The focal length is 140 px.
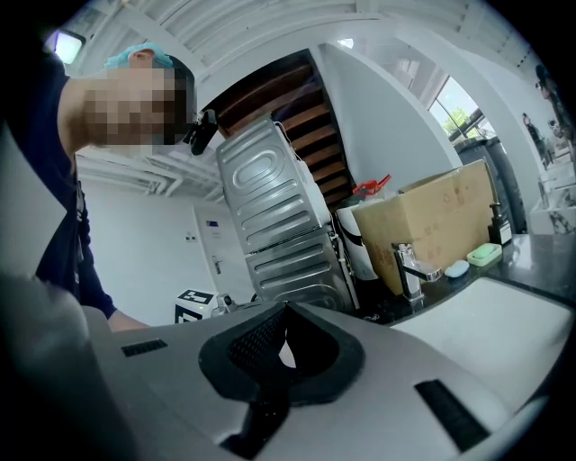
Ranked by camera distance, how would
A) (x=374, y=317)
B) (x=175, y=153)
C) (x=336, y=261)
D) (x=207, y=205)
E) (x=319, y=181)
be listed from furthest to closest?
(x=207, y=205)
(x=319, y=181)
(x=175, y=153)
(x=336, y=261)
(x=374, y=317)

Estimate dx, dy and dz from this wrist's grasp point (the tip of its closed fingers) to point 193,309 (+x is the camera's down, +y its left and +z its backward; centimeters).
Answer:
(7.1, 14.8, -6.6)

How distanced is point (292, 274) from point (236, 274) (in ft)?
7.050

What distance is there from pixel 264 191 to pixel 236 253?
7.552 feet

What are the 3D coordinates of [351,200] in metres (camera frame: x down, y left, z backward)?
(-0.294, -0.574, -1.186)

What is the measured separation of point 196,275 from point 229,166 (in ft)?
5.627

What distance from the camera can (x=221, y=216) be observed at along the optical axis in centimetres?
270.9

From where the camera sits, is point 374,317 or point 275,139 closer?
point 374,317

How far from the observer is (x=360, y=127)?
1111mm

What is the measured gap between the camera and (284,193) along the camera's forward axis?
2.291 feet

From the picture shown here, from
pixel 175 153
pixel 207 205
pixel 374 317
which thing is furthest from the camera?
pixel 207 205

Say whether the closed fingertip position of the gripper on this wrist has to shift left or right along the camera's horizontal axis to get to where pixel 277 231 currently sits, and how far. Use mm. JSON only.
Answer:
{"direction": "left", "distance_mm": 57}

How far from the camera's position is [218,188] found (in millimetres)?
2305

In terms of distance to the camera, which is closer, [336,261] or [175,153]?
[336,261]

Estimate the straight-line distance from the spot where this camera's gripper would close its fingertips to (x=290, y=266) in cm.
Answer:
60.4

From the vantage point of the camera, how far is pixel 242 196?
771mm

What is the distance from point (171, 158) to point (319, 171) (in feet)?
6.574

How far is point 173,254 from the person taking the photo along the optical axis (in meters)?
1.507

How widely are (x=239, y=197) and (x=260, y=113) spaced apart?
1160 millimetres

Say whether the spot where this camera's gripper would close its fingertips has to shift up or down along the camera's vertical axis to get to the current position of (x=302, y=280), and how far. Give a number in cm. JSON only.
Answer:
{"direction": "down", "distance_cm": 19.9}

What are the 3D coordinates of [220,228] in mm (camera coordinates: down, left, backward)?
(-74, 1386, -2562)

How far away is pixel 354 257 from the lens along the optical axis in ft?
4.061

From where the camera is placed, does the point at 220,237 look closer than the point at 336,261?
No

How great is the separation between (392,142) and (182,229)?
2.717 meters

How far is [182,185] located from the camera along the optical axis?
6.462 feet

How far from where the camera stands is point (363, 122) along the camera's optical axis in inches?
40.07

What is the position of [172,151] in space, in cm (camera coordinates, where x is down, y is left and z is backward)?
(-92.4, 135.2, -113.5)
